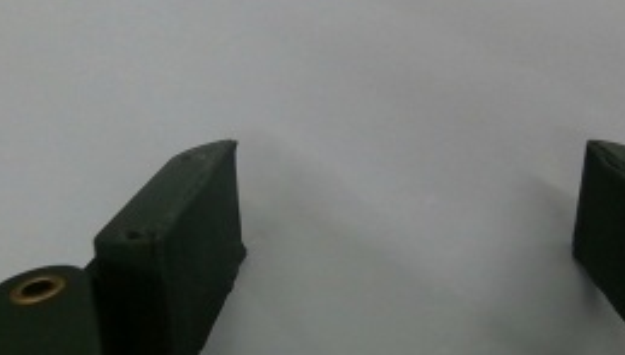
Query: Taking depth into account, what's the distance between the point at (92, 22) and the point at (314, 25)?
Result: It comes to 6.0 centimetres.
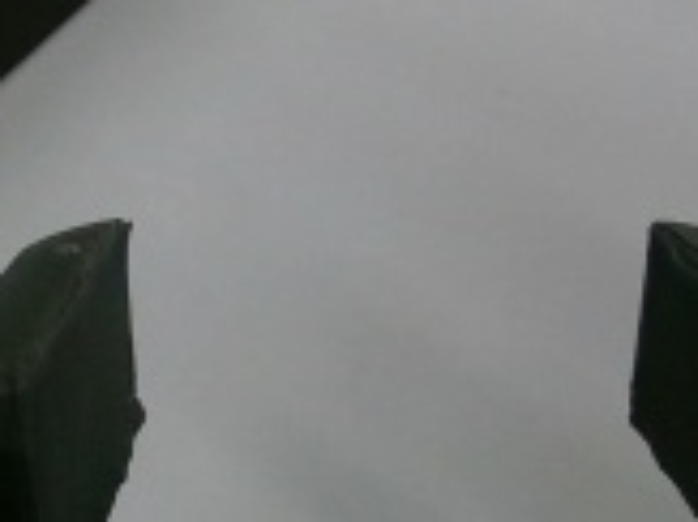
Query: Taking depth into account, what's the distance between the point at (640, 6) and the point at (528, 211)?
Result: It comes to 6.5 centimetres.
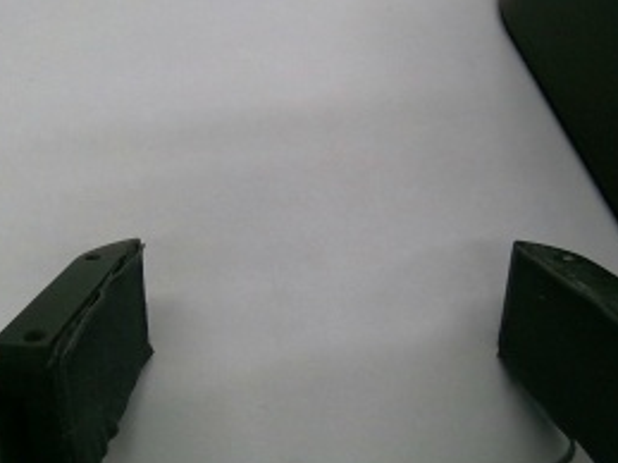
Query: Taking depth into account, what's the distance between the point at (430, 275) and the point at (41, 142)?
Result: It comes to 11.1 centimetres.
